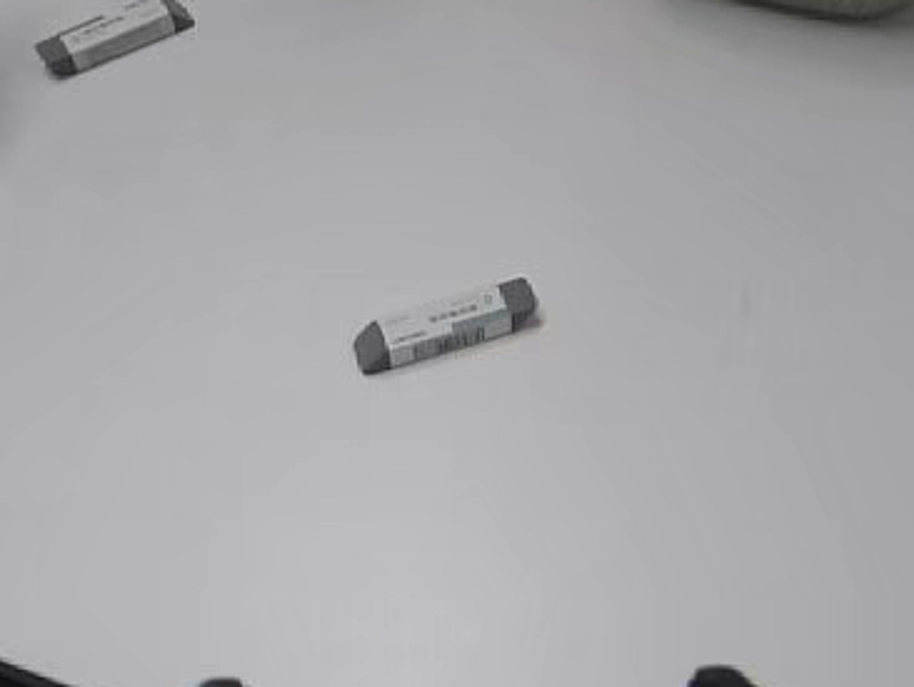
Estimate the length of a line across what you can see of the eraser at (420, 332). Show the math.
Actual size ≈ 6.3 cm
Edges: (357, 352), (534, 299)
Apparent size = √((534 - 357)² + (352 - 299)²) = 185 px
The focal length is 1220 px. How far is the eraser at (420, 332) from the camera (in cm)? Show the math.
Distance from the camera = focal length · actual size / apparent size = 1220 · 6.3 / 185 = 41.5 cm
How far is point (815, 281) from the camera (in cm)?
43.0
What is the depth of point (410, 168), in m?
0.471
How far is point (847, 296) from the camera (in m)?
0.425
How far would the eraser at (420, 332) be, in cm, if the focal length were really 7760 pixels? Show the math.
Distance from the camera = focal length · actual size / apparent size = 7760 · 6.3 / 185 = 264.3 cm
